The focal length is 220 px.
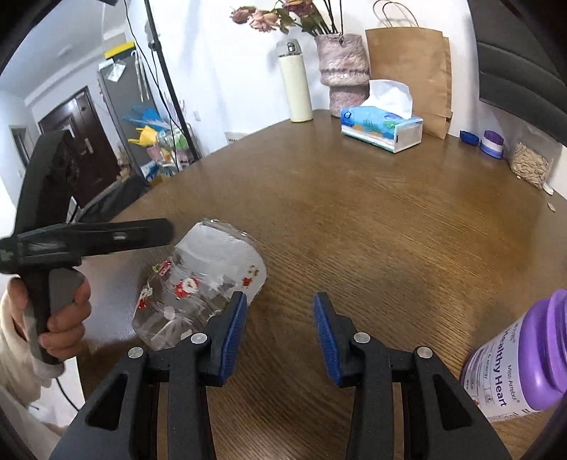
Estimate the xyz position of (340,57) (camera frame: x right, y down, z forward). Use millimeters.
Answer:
(140, -428, 360)

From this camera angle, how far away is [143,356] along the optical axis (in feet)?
0.200

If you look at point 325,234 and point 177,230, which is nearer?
point 325,234

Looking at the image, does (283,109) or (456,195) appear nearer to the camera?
(456,195)

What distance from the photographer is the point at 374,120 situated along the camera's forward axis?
30.2cm

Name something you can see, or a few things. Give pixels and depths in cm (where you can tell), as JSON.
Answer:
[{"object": "purple-lidded supplement bottle", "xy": [525, 361]}, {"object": "brown wooden table", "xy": [372, 219], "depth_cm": 20.9}, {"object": "tissue box", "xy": [383, 127], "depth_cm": 29.3}, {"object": "clear glass cup", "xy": [206, 283]}]

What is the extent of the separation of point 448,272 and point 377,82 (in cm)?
36.6

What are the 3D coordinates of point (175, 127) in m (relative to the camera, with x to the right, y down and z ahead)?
(-0.957, -1.037, 1.638)

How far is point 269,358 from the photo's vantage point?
0.134 m

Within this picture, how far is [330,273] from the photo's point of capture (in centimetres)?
17.5

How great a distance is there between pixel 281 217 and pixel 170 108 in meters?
2.078

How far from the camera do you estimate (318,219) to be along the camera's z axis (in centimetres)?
22.5

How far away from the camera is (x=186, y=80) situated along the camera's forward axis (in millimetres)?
1111

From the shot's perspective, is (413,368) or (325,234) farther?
(325,234)

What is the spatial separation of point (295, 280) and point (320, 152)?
0.254 meters

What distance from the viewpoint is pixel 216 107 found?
108.4 centimetres

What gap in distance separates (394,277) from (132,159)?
2.783 meters

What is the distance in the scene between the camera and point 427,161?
0.277 metres
